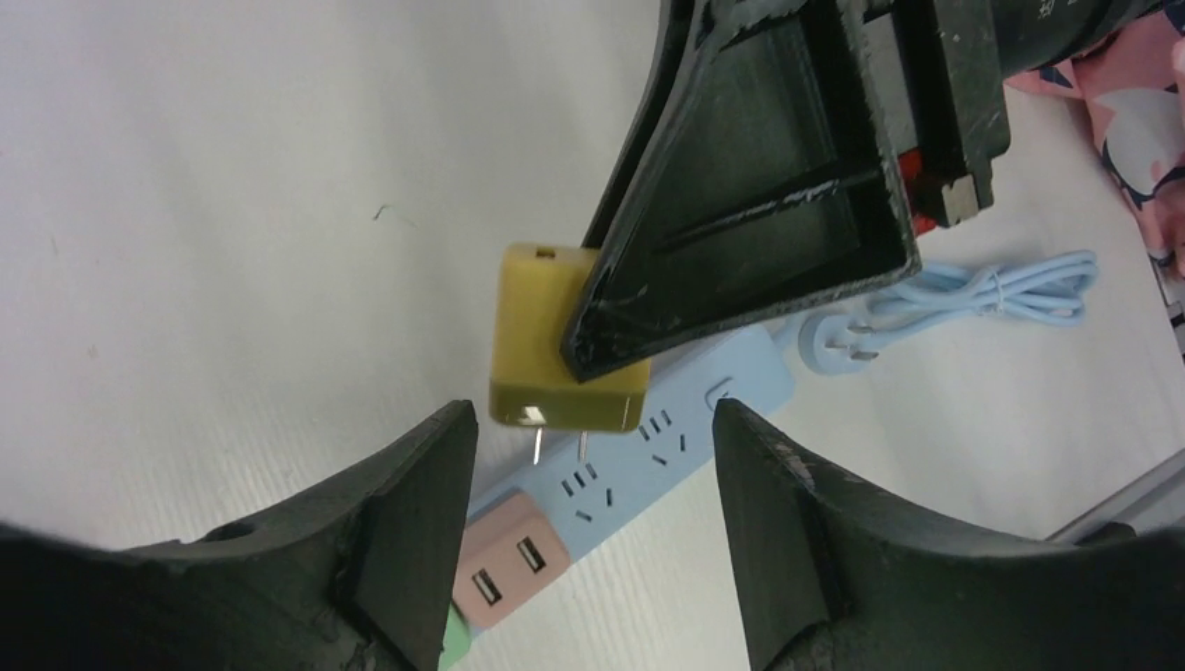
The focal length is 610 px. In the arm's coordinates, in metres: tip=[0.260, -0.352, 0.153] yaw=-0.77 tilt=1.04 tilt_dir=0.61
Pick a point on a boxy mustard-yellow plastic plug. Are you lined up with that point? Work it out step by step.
Boxy mustard-yellow plastic plug: pixel (541, 397)
Going straight down, the gripper lands at: (587, 413)
Gap right in the image ≈ -0.013 m
Gap up in the image ≈ 0.004 m
Image right, in the arm's axes = (cos(yaw), sin(yaw)) = (cos(-0.77), sin(-0.77)) = (0.718, -0.696)
Image up, in the arm's axes = (-sin(yaw), cos(yaw)) = (0.696, 0.718)
Move = gap right · image right + gap up · image up = -0.013 · (0.718, -0.696) + 0.004 · (0.696, 0.718) = (-0.007, 0.012) m
Goal = tip + move = (0.260, -0.352) + (-0.007, 0.012) = (0.253, -0.340) m
Distance to move = √((-0.007)² + 0.012²) = 0.014 m
Lined up (within 0.02 m)? 0.014 < 0.02, so yes
